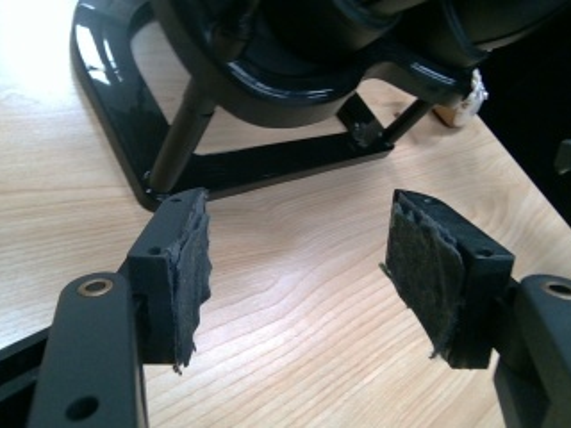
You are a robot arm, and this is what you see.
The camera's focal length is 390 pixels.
more distant: pixel (298, 145) or pixel (173, 25): pixel (298, 145)
pixel (190, 400) observed depth: 18 cm
depth of pixel (386, 216): 34 cm
distance camera to pixel (222, 182): 25 cm
depth reading for pixel (270, 302): 23 cm
depth of pixel (157, 239): 8 cm
distance pixel (222, 182) to pixel (157, 239): 17 cm
Euclidean distance pixel (386, 216) to pixel (190, 400): 22 cm
